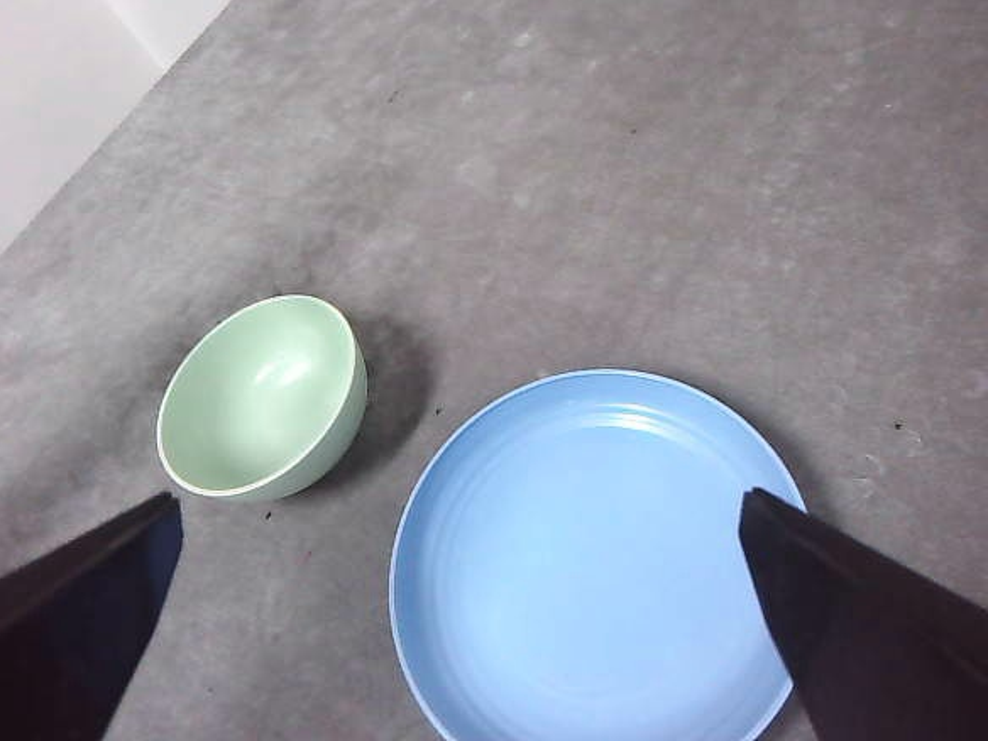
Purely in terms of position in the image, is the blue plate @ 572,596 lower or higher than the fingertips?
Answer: lower
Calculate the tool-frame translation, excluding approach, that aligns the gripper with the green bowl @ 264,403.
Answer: left by 134 mm, then down by 162 mm
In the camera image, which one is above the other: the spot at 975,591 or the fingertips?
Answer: the fingertips
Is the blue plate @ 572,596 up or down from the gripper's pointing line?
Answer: down
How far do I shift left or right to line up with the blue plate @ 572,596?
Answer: right by 54 mm
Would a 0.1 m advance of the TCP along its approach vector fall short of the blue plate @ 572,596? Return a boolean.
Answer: true
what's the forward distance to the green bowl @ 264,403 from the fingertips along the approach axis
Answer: about 364 mm
